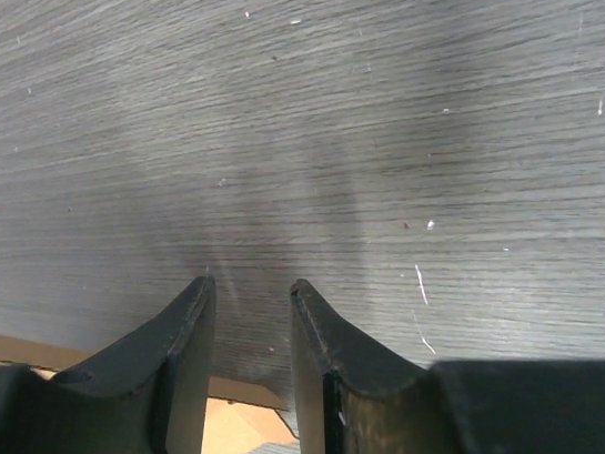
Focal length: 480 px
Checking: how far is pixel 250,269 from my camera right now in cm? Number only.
22.8
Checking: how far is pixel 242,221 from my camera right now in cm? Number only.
22.1
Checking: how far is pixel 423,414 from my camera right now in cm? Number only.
4.0
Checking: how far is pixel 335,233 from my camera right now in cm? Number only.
20.1
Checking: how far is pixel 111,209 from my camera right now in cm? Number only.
25.9
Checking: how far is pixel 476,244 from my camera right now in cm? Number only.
17.8
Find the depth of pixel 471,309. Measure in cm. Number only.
18.6
